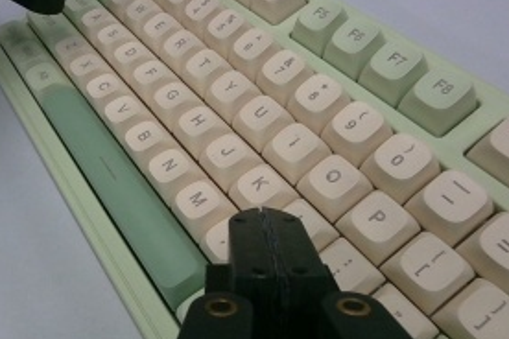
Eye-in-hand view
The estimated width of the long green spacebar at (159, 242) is 1.7 centimeters.
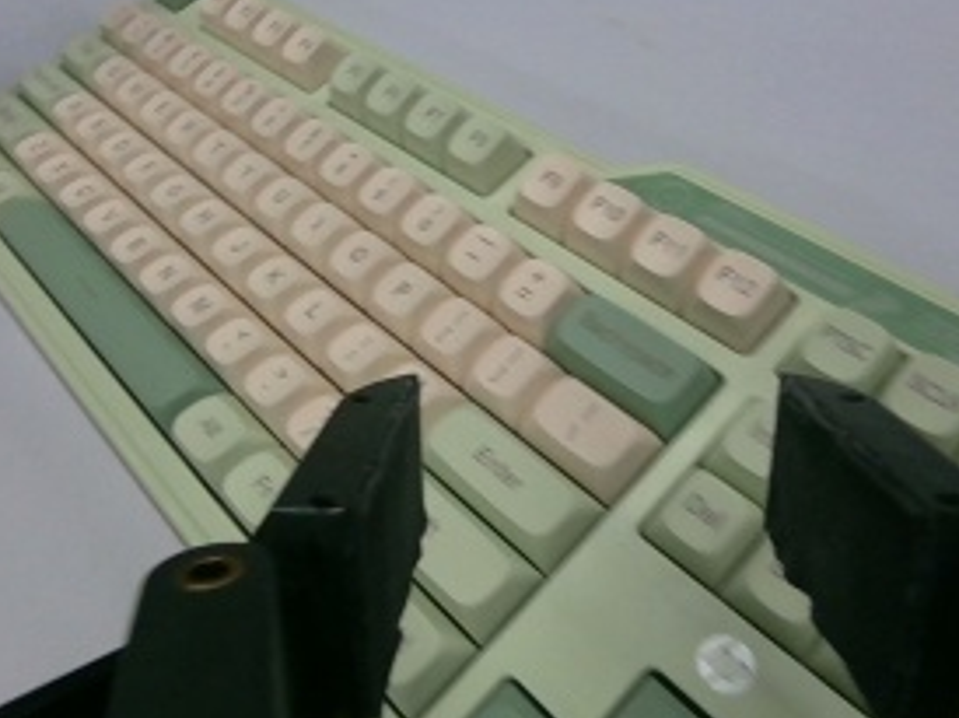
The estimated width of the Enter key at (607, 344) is 1.8 centimeters.
